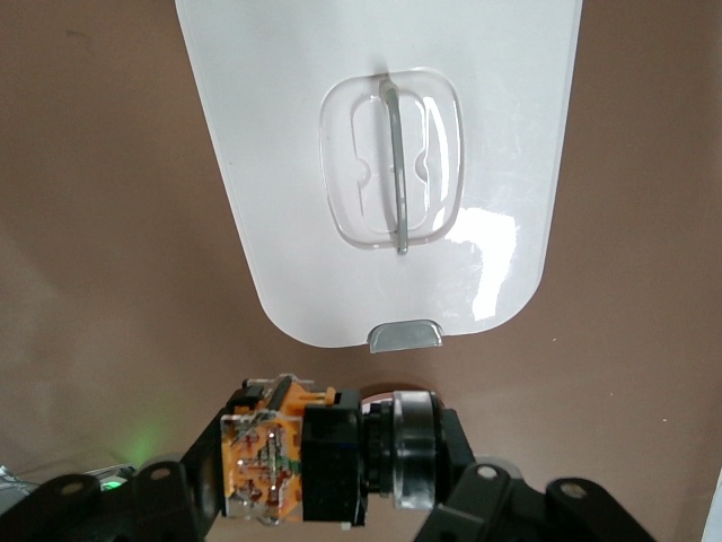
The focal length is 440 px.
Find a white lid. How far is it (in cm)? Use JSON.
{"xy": [291, 72], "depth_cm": 26.7}
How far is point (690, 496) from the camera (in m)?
0.831
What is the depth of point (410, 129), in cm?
28.9
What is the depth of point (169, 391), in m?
0.623
